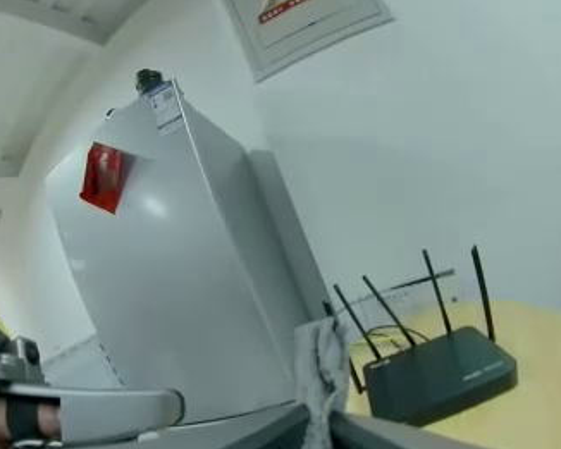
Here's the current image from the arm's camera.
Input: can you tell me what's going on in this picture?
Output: a tilted wide-angle view from a gripper shows a grey cloth at its jaws, with a black router on a yellowish surface and a tall silver-grey cabinet or fridge against a white wall.
Input: Which is the more faraway one, the thin grey cloth at (322, 375) or the point at (181, 241)?
Output: The point at (181, 241) is more distant.
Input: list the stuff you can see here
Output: router with antennas, grey cloth, tall silver-grey cabinet or fridge, red item stuck on it, sticker label, yellowish surface, white wall, framed panel on the wall, gripper parts
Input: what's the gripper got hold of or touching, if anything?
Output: a grey cloth
